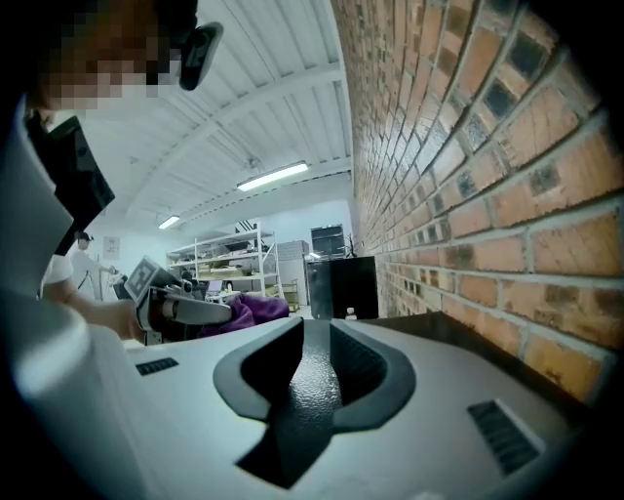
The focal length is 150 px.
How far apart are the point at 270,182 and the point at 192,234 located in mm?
2866

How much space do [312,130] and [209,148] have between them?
1536 millimetres

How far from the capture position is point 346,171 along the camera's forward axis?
278.2cm

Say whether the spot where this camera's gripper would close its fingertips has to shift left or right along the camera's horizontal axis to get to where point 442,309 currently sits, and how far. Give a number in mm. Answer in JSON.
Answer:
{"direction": "right", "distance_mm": 345}

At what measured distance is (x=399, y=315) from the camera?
685mm

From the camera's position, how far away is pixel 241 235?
2.668 meters

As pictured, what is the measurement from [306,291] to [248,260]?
1.725 m

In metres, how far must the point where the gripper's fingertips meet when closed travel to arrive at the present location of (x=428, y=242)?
0.425

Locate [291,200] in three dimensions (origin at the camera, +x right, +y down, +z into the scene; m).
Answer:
(-0.483, -0.989, 3.111)

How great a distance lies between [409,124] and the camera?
0.964ft

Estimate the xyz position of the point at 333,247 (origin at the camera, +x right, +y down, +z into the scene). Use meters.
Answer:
(0.608, 0.048, 4.251)

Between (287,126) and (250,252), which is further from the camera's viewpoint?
(250,252)

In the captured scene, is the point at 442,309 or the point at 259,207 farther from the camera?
the point at 259,207

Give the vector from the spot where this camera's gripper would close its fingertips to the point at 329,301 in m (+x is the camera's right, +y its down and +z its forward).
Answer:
(0.108, 0.297, 0.785)

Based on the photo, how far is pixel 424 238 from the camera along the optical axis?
0.379 m

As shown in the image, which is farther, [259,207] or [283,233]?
[283,233]

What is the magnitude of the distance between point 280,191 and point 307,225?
1.408 metres

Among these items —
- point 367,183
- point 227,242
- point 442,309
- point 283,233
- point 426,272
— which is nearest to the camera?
point 442,309

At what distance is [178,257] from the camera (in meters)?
3.455

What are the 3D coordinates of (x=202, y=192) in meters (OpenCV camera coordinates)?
(-2.524, -1.207, 2.772)

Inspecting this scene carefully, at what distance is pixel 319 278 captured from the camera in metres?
1.009

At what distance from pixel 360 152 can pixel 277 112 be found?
113.3 centimetres

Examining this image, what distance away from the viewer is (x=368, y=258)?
3.287ft

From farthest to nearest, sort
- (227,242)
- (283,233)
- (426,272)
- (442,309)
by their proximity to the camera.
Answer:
1. (283,233)
2. (227,242)
3. (426,272)
4. (442,309)

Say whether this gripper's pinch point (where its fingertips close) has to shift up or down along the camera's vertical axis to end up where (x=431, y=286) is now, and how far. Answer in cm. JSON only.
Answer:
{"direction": "down", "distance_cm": 6.6}

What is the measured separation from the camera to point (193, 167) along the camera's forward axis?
1928 millimetres

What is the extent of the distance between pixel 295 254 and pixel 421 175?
12.452ft
